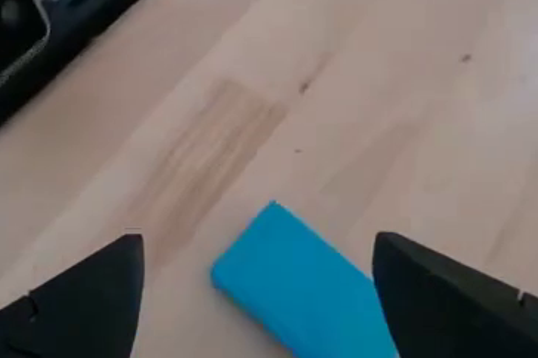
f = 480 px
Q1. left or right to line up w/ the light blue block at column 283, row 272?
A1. right

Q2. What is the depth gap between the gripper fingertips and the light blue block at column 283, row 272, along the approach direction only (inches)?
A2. 1.7in

